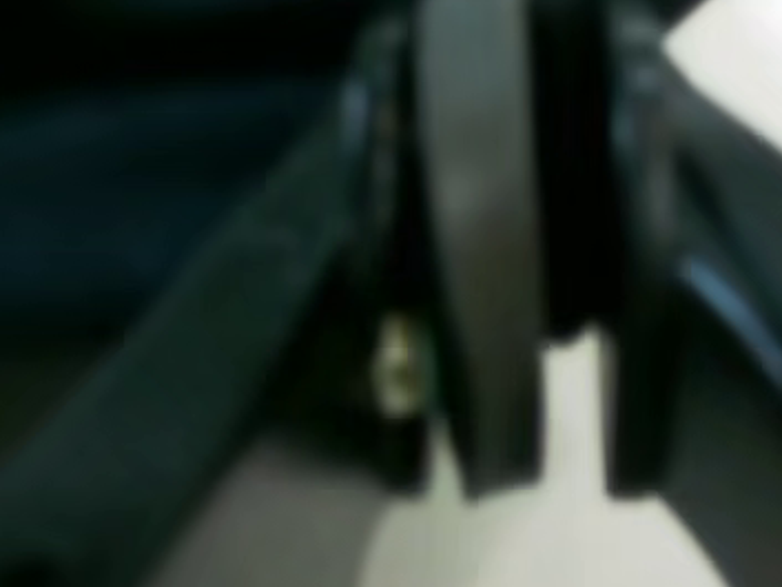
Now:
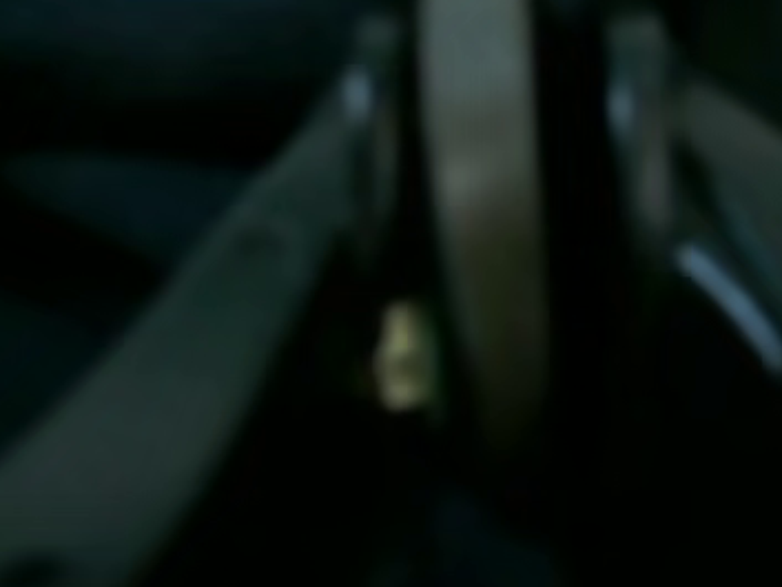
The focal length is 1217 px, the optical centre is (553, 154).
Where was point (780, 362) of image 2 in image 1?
on the gripper
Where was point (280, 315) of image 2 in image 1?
on the gripper
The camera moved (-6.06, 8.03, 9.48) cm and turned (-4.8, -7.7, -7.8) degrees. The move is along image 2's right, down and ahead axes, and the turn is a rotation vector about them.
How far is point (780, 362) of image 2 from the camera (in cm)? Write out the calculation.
Match in image 1: it moves with the camera, so can't triangulate
Depth ≈ 7.5 cm
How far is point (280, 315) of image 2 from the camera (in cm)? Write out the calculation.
Match in image 1: it moves with the camera, so can't triangulate
Depth ≈ 7.8 cm
